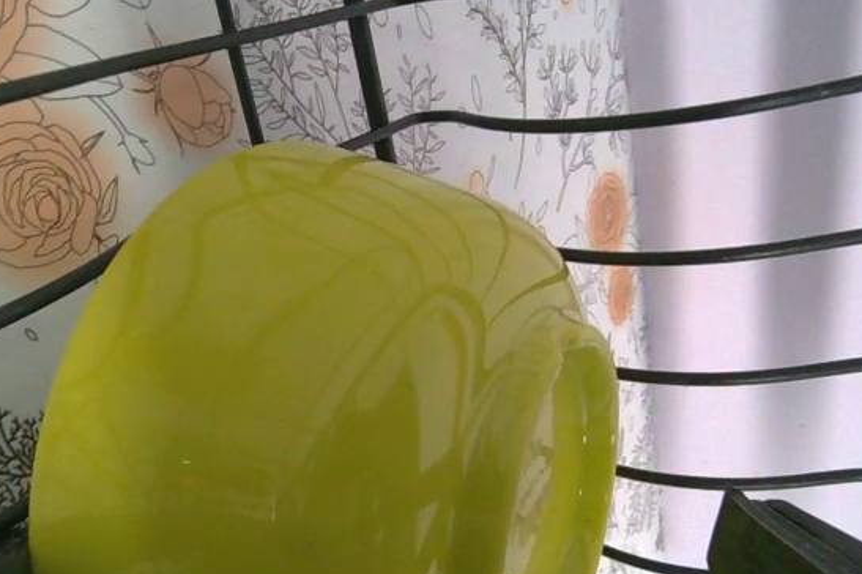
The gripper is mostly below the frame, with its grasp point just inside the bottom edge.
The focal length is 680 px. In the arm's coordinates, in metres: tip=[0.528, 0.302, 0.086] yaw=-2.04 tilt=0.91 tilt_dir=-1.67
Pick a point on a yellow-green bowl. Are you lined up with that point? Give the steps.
Yellow-green bowl: pixel (323, 469)
Where the gripper would land if it went straight down: (383, 562)
Gap right in the picture ≈ -0.018 m
Gap up in the picture ≈ 0.021 m
Picture right, in the arm's axes = (cos(yaw), sin(yaw)) = (cos(-2.04), sin(-2.04)) = (-0.452, -0.892)
Picture up, in the arm's axes = (-sin(yaw), cos(yaw)) = (0.892, -0.452)
Move = gap right · picture right + gap up · picture up = -0.018 · (-0.452, -0.892) + 0.021 · (0.892, -0.452) = (0.027, 0.007) m
New position = tip + move = (0.528, 0.302) + (0.027, 0.007) = (0.555, 0.309) m
Distance to move = √(0.027² + 0.007²) = 0.028 m
Lined up (within 0.02 m)? 0.028 ≥ 0.02, so no
